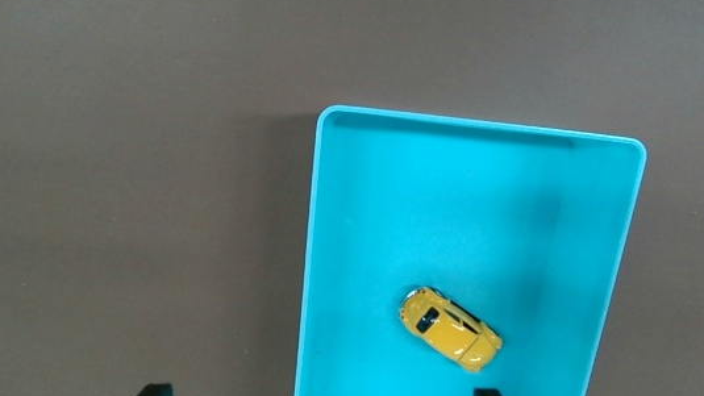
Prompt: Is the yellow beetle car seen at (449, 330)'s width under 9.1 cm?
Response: yes

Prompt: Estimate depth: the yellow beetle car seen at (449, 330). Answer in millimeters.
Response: 479 mm

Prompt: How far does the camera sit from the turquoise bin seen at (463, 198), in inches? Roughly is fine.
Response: 19 in

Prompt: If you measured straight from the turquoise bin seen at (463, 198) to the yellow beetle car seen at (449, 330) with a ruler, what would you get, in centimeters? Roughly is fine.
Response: 13 cm

